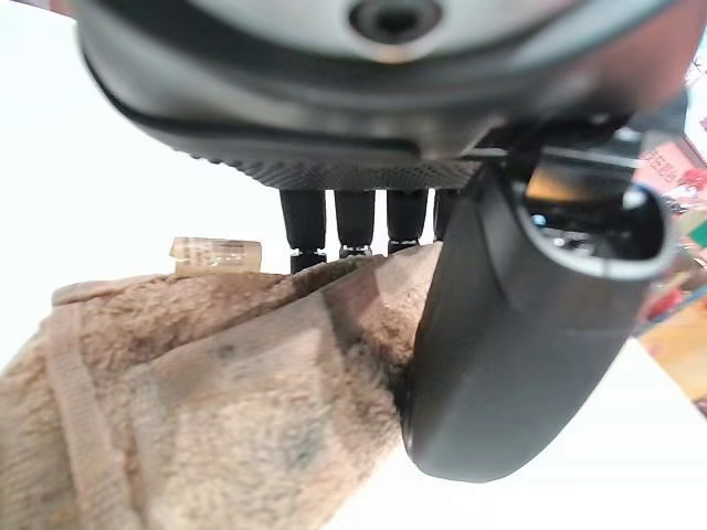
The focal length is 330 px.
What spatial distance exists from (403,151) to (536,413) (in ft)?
0.195

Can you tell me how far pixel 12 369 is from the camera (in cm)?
8.9

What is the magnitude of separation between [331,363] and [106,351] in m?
0.063

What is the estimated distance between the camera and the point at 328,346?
0.098 meters

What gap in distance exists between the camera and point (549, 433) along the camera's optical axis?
7.4 centimetres

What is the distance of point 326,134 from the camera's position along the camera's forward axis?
5.7 centimetres

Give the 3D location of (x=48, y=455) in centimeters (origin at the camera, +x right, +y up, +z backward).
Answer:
(-7.9, -4.4, -8.0)

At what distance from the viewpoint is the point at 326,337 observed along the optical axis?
9.9 centimetres

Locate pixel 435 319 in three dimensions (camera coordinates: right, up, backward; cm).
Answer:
(1.4, -0.9, -7.3)

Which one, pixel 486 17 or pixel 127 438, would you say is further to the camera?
pixel 127 438

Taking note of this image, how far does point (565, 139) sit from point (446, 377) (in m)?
0.050

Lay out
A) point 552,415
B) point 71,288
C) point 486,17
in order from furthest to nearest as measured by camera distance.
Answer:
point 71,288 → point 552,415 → point 486,17

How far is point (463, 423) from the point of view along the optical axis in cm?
7.8

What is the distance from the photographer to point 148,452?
8.1cm

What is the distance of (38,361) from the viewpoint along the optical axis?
91 mm

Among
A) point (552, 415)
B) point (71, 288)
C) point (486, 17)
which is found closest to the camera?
point (486, 17)

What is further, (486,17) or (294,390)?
(294,390)

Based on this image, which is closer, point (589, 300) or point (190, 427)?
point (589, 300)

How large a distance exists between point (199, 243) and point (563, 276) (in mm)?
103

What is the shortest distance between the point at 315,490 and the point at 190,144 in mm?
90

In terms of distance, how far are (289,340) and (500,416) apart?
0.058 m

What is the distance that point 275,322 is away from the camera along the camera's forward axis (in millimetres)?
99

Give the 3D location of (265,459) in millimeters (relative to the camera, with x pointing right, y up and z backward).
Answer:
(-27, -47, -85)
